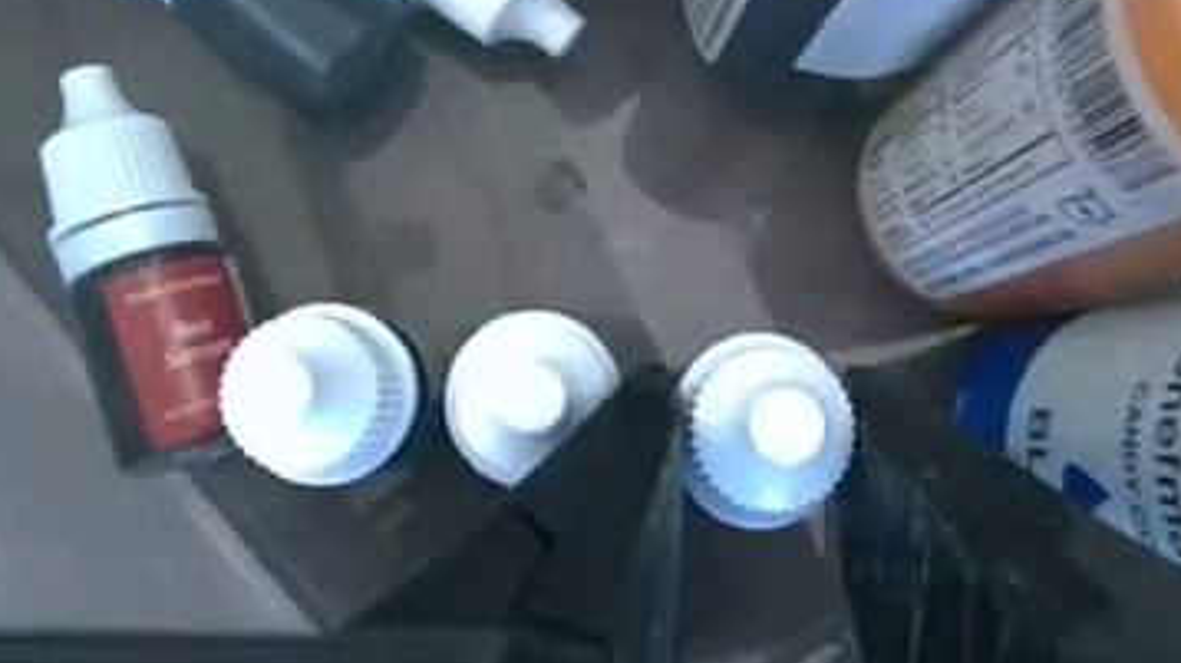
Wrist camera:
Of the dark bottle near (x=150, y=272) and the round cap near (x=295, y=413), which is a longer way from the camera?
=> dark bottle
